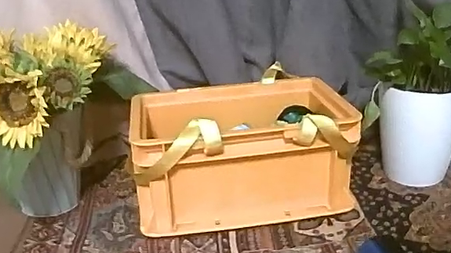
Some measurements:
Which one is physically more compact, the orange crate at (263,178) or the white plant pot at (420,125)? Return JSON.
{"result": "white plant pot"}

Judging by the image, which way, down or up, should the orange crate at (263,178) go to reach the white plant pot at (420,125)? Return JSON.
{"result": "up"}

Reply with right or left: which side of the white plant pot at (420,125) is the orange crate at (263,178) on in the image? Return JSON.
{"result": "left"}

